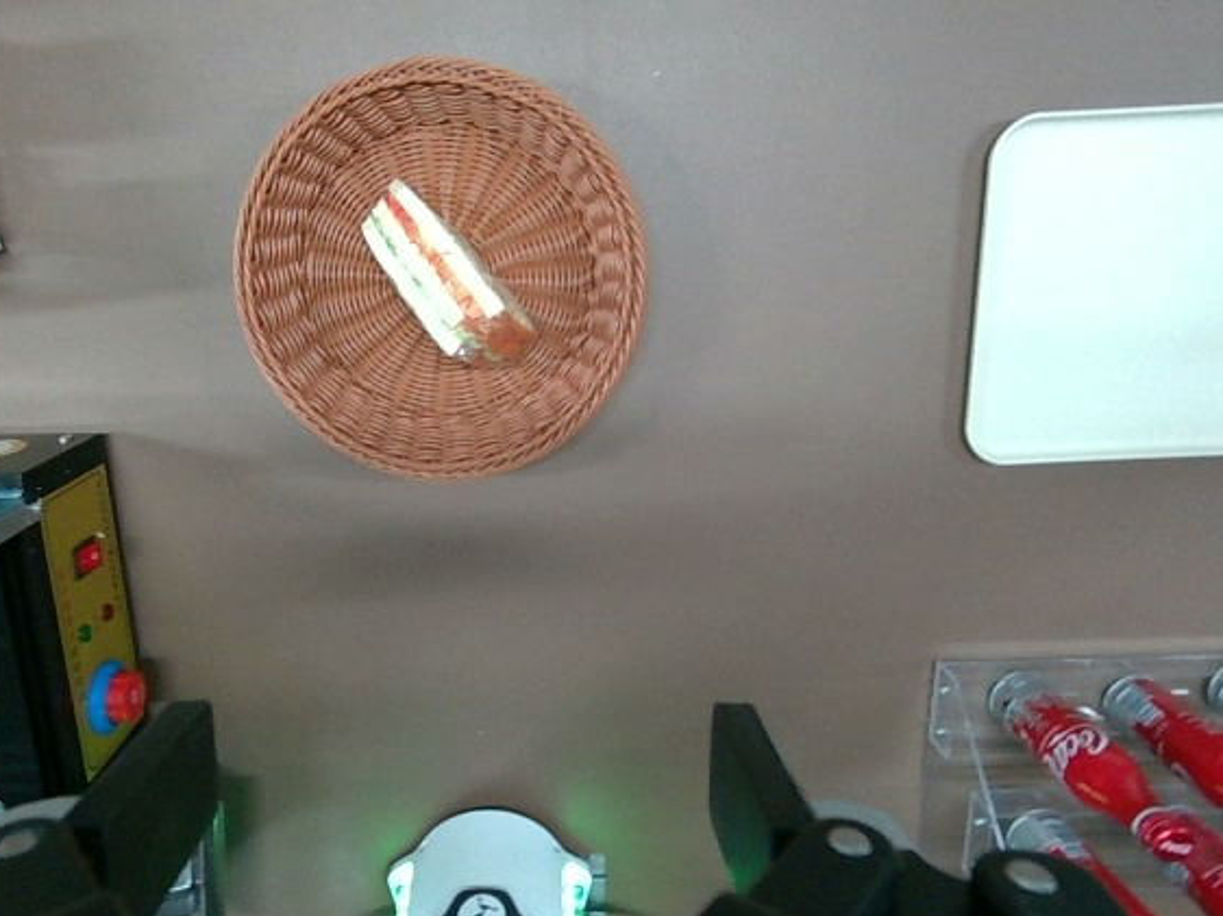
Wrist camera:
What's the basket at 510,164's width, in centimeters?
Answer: 28.8
